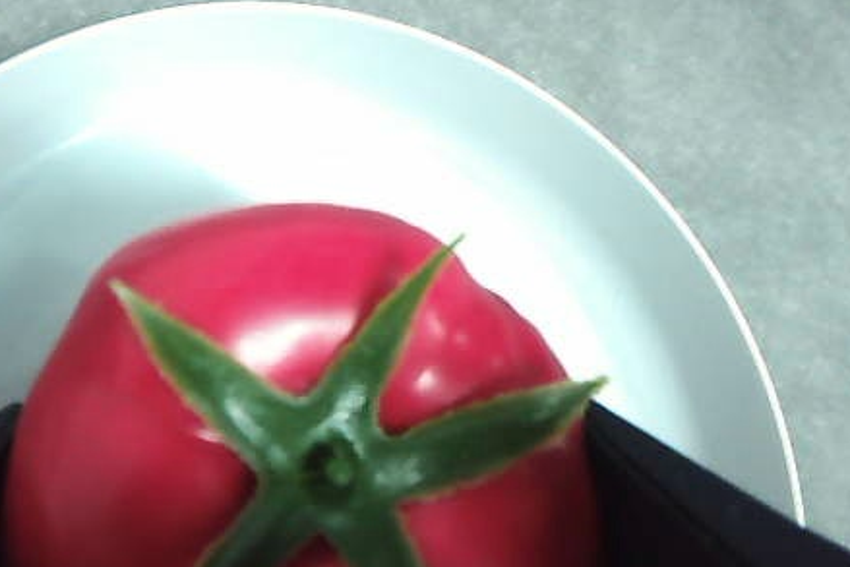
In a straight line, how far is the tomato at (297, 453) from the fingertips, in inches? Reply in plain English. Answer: From the fingertips, the distance to the tomato at (297, 453) comes to 1.5 inches.
